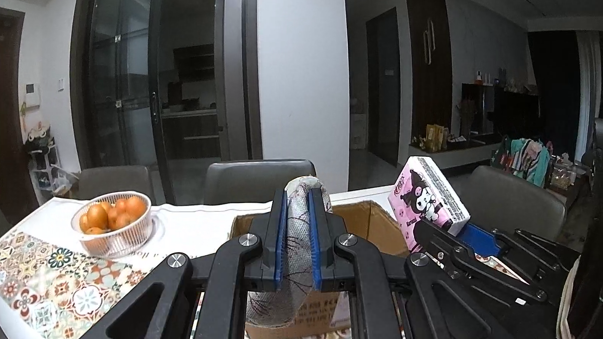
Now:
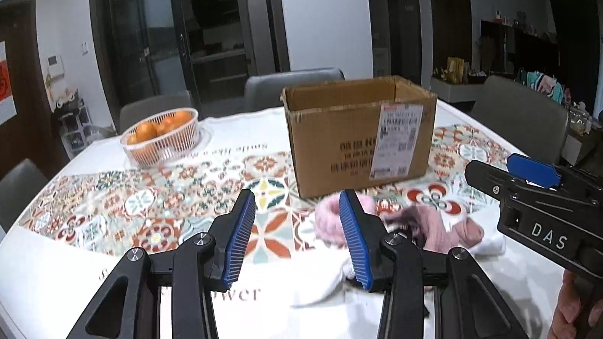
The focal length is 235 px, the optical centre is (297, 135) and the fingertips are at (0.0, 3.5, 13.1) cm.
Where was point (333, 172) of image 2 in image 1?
[286, 325]
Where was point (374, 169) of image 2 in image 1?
[335, 320]
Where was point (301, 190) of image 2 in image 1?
[251, 335]
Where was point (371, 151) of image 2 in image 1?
[331, 309]
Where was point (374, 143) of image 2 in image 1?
[335, 303]
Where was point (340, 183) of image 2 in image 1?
[294, 333]
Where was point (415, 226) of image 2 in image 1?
out of view
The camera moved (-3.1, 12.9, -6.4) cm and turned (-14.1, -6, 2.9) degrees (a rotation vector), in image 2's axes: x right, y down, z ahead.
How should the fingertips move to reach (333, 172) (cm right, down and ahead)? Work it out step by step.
Match in image 1: (286, 325)
Lens distortion: too large to triangulate
Depth ≈ 34.8 cm
Right of the camera ≈ 5.5 cm
Down from the camera ≈ 5.5 cm
Offset = (right, down, depth) - fingertips = (5.5, 5.5, 34.8) - (0.0, 3.5, 13.1) = (5.5, 2.0, 21.7) cm
Between the fingers? no
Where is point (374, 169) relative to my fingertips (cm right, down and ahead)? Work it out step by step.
Match in image 1: (335, 320)
Lens distortion: too large to triangulate
Depth ≈ 35.3 cm
Right of the camera ≈ 12.2 cm
Down from the camera ≈ 5.4 cm
Offset = (right, down, depth) - fingertips = (12.2, 5.4, 35.3) - (0.0, 3.5, 13.1) = (12.2, 1.9, 22.2) cm
Between the fingers? no
